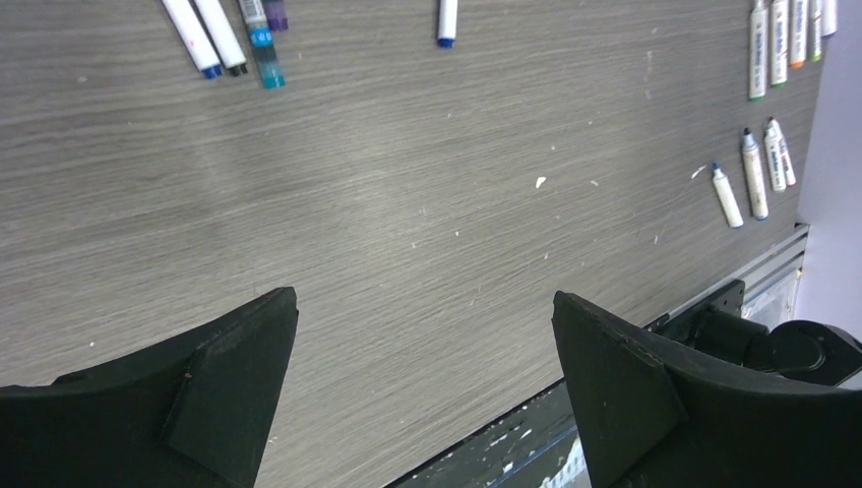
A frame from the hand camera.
Question: How far are the pincers' tips from the blue cap seen at (x=210, y=71)?
a) 0.30 metres
b) 0.14 metres
Answer: b

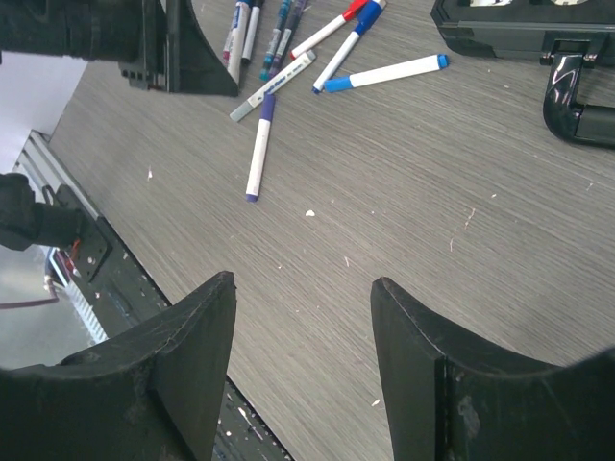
Question: How far are the pincers' tips from the purple cap seen at (x=268, y=106)?
a) 0.92 metres
b) 1.47 metres
c) 0.36 metres
d) 0.57 metres
Answer: c

